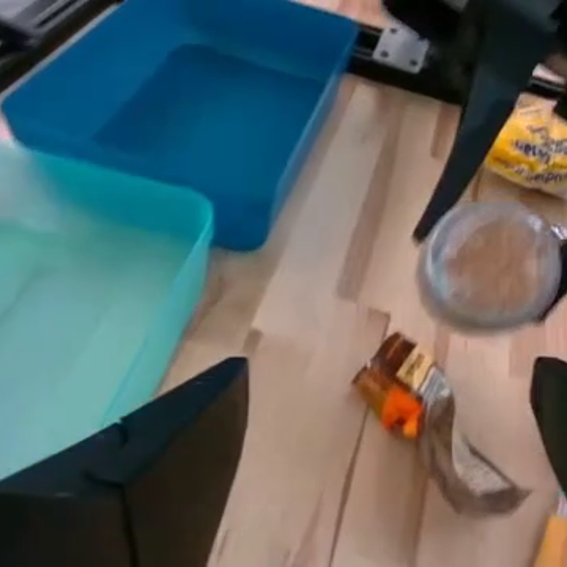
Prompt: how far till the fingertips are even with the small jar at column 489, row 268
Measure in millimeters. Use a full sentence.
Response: Depth-wise, along the approach, the small jar at column 489, row 268 lies in front of the fingers by 35 mm.

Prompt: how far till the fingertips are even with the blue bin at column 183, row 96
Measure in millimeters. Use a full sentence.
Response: Depth-wise, along the approach, the blue bin at column 183, row 96 lies in front of the fingers by 398 mm.

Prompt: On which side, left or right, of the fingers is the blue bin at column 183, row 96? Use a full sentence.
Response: Relative to the gripper, the blue bin at column 183, row 96 is on the left.

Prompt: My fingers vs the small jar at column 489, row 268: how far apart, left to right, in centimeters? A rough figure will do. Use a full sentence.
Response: With respect to the gripper tips, the lateral displacement of the small jar at column 489, row 268 is 3 cm to the right.

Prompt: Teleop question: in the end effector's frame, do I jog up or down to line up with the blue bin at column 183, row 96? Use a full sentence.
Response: To aim directly at the blue bin at column 183, row 96, the end effector must shift, in its own frame, up.

